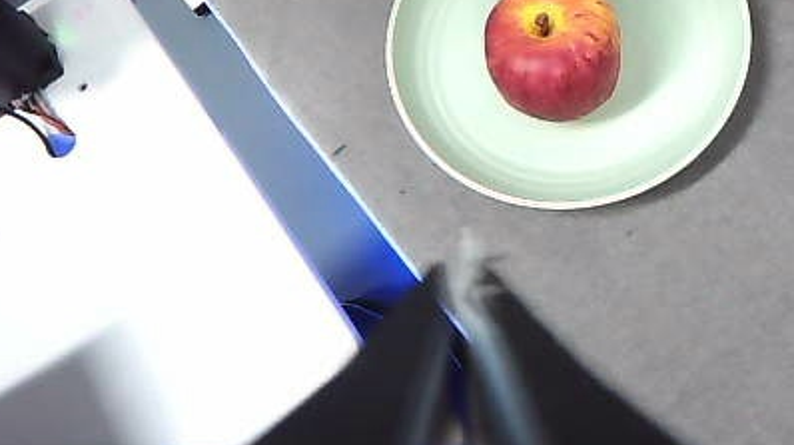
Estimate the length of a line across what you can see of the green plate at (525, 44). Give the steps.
Actual span ≈ 19.8 cm
Edges: (388, 44), (749, 44)
Apparent span = 749 − 388 = 361 px
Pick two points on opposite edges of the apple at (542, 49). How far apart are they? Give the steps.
Actual span ≈ 6.8 cm
Edges: (485, 49), (619, 49)
Apparent span = 619 − 485 = 134 px
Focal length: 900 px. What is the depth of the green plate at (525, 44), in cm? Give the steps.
Depth = focal length × actual span / apparent span = 900 × 19.8 / 361 = 49.4 cm
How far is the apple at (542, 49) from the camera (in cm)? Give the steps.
Depth = focal length × actual span / apparent span = 900 × 6.8 / 134 = 45.7 cm
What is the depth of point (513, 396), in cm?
9.1
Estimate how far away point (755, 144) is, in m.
0.483
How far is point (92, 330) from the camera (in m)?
0.503
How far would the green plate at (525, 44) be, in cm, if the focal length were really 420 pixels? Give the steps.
Depth = focal length × actual span / apparent span = 420 × 19.8 / 361 = 23.0 cm
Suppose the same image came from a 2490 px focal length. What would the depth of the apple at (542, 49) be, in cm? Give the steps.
Depth = focal length × actual span / apparent span = 2490 × 6.8 / 134 = 126.4 cm
